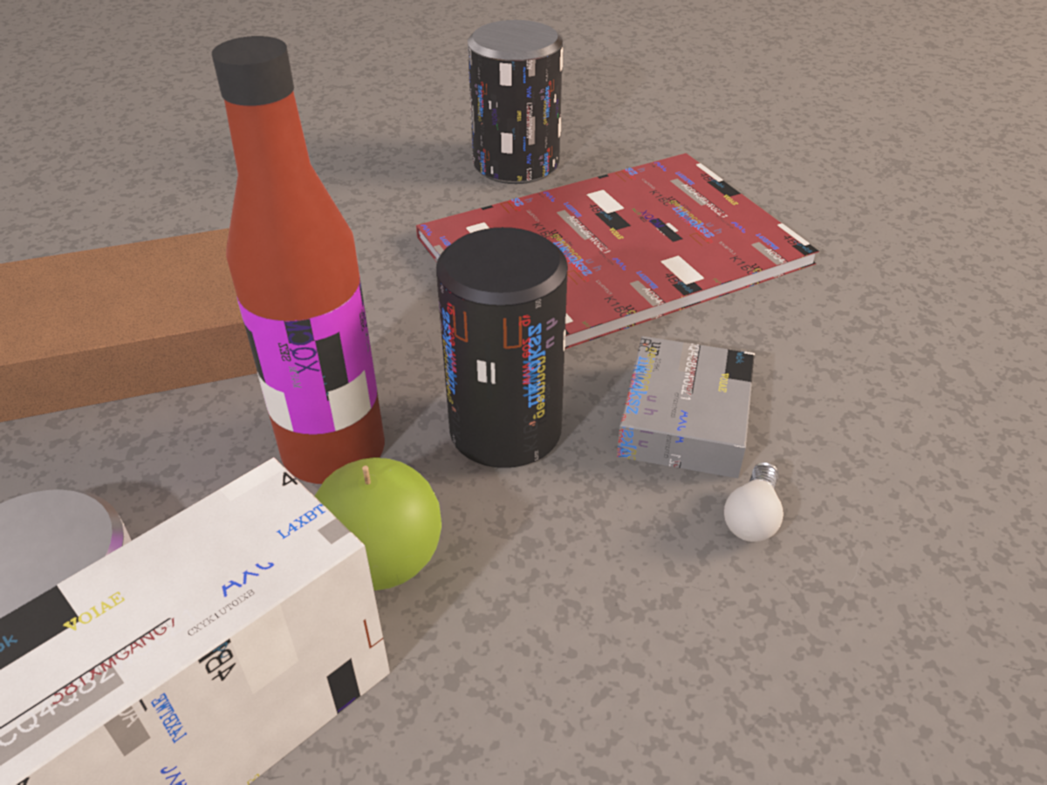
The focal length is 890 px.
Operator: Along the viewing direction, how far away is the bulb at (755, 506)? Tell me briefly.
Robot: The distance between the lens and the bulb at (755, 506) is 44.8 cm.
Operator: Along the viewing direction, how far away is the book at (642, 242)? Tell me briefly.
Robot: The distance between the lens and the book at (642, 242) is 65.4 cm.
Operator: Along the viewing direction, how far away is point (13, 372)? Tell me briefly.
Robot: The distance between the lens and point (13, 372) is 51.4 cm.
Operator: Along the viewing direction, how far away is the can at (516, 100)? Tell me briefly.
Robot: The distance between the lens and the can at (516, 100) is 68.7 cm.
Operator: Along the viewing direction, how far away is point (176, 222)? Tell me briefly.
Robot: The distance between the lens and point (176, 222) is 69.7 cm.
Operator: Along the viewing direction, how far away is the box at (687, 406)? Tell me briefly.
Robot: The distance between the lens and the box at (687, 406) is 50.4 cm.
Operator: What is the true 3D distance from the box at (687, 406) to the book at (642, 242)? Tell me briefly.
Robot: The distance of the box at (687, 406) from the book at (642, 242) is about 19.2 cm.
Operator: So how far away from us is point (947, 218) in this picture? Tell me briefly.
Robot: Point (947, 218) is at a depth of 69.9 cm.
